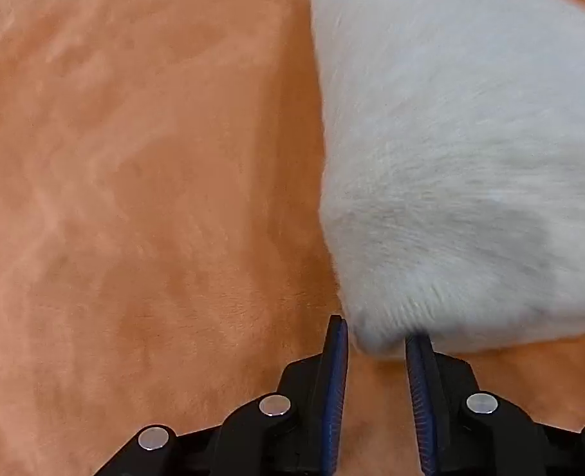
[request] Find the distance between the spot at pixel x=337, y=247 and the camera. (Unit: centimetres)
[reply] roughly 13.6 cm
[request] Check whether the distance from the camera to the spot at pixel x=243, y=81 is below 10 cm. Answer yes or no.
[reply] no
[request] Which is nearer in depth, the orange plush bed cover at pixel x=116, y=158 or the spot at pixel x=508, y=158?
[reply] the spot at pixel x=508, y=158
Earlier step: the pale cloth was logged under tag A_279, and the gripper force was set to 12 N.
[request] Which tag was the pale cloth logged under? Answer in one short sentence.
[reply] The pale cloth was logged under tag A_279.
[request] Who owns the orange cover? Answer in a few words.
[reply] Can't tell from the photo.
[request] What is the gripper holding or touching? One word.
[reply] Fabric
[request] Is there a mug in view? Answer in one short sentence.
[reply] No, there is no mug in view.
